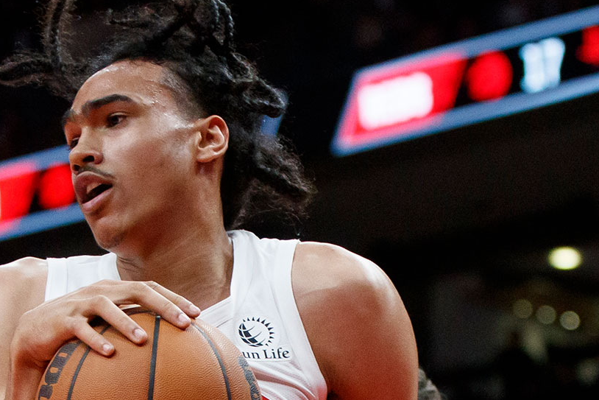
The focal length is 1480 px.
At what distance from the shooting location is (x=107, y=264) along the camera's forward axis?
8.51 ft

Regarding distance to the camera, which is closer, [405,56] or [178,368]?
[178,368]

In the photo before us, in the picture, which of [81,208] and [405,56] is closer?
[81,208]

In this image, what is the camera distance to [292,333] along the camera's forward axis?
2435mm

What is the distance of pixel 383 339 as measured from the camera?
243 cm

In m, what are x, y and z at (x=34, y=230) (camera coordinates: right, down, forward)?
(-2.35, 0.27, 13.10)

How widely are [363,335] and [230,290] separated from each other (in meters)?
0.25

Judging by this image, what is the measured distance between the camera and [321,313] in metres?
2.46

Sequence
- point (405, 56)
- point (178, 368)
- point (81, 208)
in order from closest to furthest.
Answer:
point (178, 368) → point (81, 208) → point (405, 56)

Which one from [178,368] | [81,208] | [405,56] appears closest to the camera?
[178,368]

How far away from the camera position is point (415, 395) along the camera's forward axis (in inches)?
95.2

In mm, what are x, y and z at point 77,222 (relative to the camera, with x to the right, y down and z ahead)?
(-1950, 197, 12988)

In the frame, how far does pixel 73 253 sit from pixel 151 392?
38.3ft

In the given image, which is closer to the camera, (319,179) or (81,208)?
(81,208)

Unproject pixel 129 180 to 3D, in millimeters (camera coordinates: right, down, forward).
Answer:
(-286, -32, 2493)

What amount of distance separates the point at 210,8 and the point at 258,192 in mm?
397

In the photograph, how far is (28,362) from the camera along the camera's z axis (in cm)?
206

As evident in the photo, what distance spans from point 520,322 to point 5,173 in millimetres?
6257

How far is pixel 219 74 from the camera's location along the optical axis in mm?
2771

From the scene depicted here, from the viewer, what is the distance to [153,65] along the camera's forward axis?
106 inches

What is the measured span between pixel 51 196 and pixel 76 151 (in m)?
10.7

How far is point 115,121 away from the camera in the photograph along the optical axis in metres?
2.57

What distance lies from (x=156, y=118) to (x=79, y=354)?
0.68m
